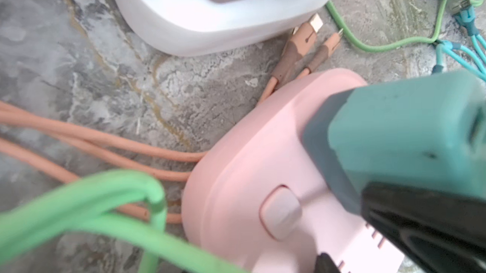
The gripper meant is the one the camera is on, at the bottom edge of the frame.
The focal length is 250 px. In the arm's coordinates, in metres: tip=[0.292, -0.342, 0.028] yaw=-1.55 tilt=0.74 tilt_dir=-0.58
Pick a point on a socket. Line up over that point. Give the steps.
Socket: pixel (256, 174)
Spot straight below the gripper: (256, 270)
Offset right in the image ≈ -0.006 m
Offset up in the image ≈ 0.034 m
Image right, in the arm's axes = (cos(yaw), sin(yaw)) = (cos(-1.55), sin(-1.55)) = (0.021, -1.000)
Image up, in the arm's axes = (-sin(yaw), cos(yaw)) = (1.000, 0.021)
Move = offset right × image right + offset up × image up = -0.006 × (0.021, -1.000) + 0.034 × (1.000, 0.021) = (0.034, 0.007) m
New position = tip + move = (0.292, -0.342) + (0.034, 0.007) = (0.326, -0.335) m
Length of the move = √(0.034² + 0.007²) = 0.035 m
Lined up already (within 0.02 m)? 0.035 ≥ 0.02, so no
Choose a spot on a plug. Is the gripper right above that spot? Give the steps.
Plug: pixel (405, 134)
Spot straight below the gripper: (256, 270)
Offset right in the image ≈ 0.013 m
Offset up in the image ≈ 0.044 m
Image right, in the arm's axes = (cos(yaw), sin(yaw)) = (cos(-1.55), sin(-1.55)) = (0.021, -1.000)
Image up, in the arm's axes = (-sin(yaw), cos(yaw)) = (1.000, 0.021)
Move = offset right × image right + offset up × image up = 0.013 × (0.021, -1.000) + 0.044 × (1.000, 0.021) = (0.044, -0.012) m
New position = tip + move = (0.292, -0.342) + (0.044, -0.012) = (0.336, -0.354) m
Length of the move = √(0.044² + (-0.012)²) = 0.046 m
Lined up (within 0.02 m)? 0.046 ≥ 0.02, so no
